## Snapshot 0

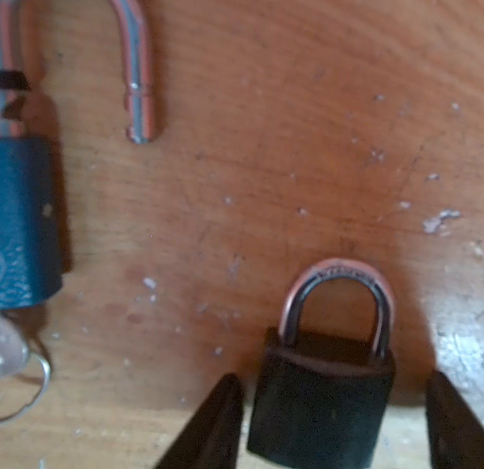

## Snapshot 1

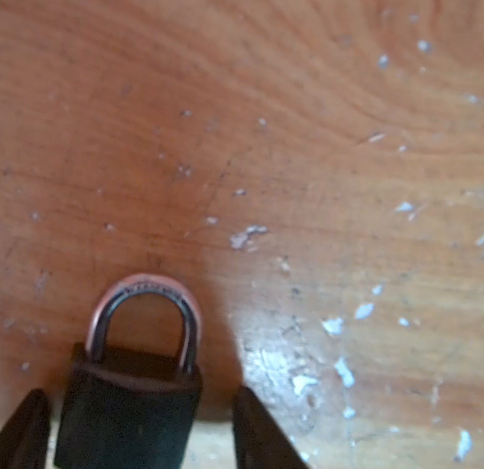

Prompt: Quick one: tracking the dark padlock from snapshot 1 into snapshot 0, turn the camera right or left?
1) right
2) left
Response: 1)

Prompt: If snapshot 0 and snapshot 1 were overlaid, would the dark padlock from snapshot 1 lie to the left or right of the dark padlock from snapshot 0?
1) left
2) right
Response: 1)

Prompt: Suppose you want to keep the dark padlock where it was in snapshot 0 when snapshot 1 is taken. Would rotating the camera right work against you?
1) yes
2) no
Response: 1)

